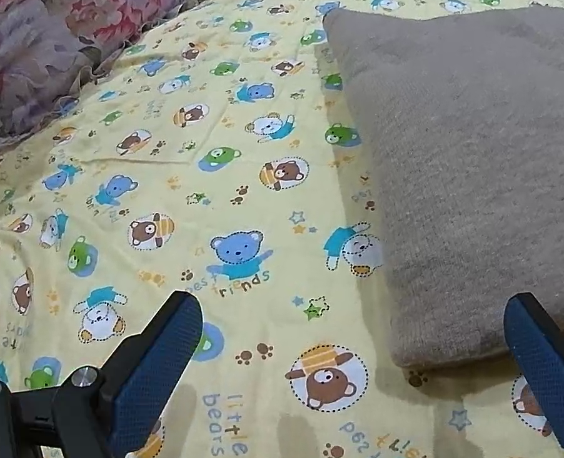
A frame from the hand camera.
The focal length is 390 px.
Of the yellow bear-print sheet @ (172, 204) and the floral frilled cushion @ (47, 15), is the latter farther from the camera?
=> Yes
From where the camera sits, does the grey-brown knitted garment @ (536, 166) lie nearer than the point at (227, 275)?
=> Yes
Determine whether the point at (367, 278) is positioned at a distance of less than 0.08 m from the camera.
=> No
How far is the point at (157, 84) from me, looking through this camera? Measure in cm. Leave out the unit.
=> 35.4
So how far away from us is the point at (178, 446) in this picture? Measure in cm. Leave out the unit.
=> 13.9
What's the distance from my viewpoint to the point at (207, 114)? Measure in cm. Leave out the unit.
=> 30.1
